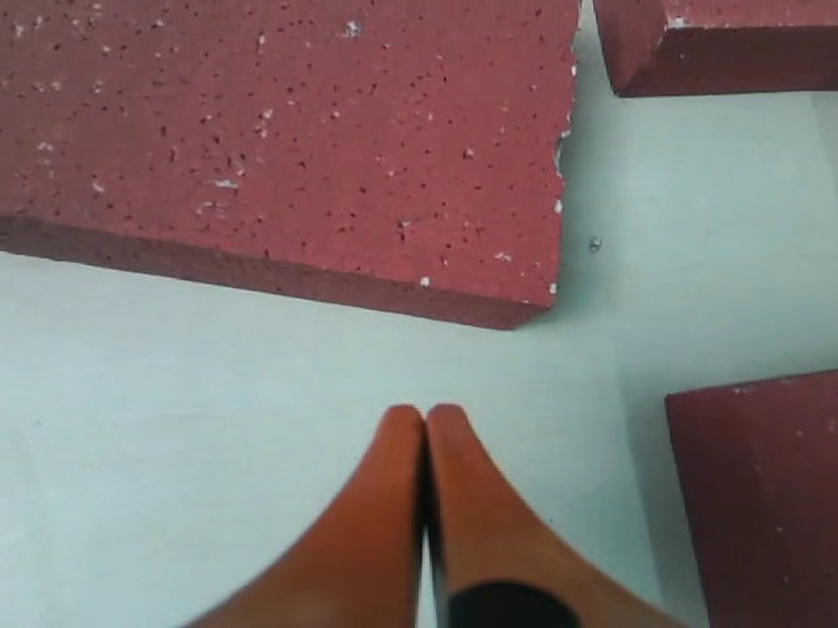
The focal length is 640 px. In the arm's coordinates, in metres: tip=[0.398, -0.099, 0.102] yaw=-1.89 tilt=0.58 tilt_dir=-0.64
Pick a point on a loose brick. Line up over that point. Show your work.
Loose brick: at (287, 144)
Spot straight below the gripper: (356, 432)
Gap right in the image ~ -0.028 m
Gap up in the image ~ 0.089 m
Image right, in the arm's axes = (cos(yaw), sin(yaw)) = (cos(-1.89), sin(-1.89)) = (-0.314, -0.949)
Image up, in the arm's axes = (-sin(yaw), cos(yaw)) = (0.949, -0.314)
Move = gap right * image right + gap up * image up = -0.028 * (-0.314, -0.949) + 0.089 * (0.949, -0.314) = (0.093, -0.001) m
New position = tip + move = (0.398, -0.099) + (0.093, -0.001) = (0.491, -0.100) m
Length of the move = sqrt(0.093**2 + (-0.001)**2) = 0.093 m
Lined up already (within 0.02 m)? 0.093 >= 0.02, so no
